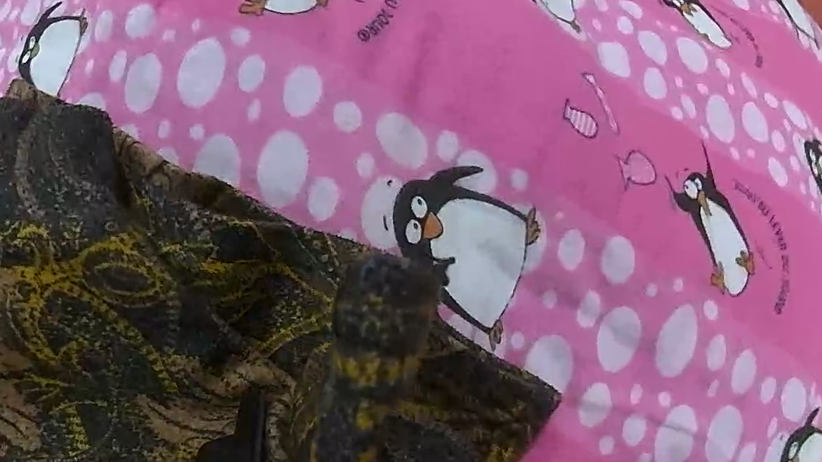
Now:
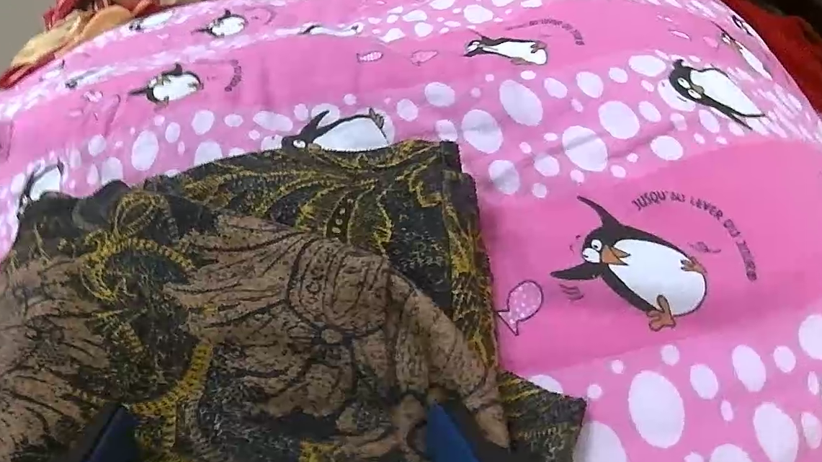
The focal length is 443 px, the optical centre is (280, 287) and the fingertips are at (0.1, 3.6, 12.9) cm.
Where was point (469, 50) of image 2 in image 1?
[684, 192]
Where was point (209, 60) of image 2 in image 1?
out of view
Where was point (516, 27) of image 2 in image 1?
[745, 193]
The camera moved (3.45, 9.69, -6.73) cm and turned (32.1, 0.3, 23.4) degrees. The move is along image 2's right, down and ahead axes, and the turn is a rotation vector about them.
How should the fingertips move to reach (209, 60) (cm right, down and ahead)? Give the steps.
Same point in image 1: out of view, so can't triangulate
Depth by eye: about 24.4 cm
Right of the camera: about -4.3 cm
Down from the camera: about -13.9 cm
From the fingertips = (right, down, depth) - fingertips = (-4.3, -13.9, 24.4) - (0.1, 3.6, 12.9) = (-4.4, -17.5, 11.5) cm
Between the fingers? no
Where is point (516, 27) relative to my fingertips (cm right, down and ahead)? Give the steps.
Same point in image 1: (745, 193)
Lens distortion: too large to triangulate
Depth by eye: about 18.6 cm
Right of the camera: about 12.9 cm
Down from the camera: about -14.2 cm
From the fingertips = (right, down, depth) - fingertips = (12.9, -14.2, 18.6) - (0.1, 3.6, 12.9) = (12.8, -17.8, 5.7) cm
Between the fingers? no
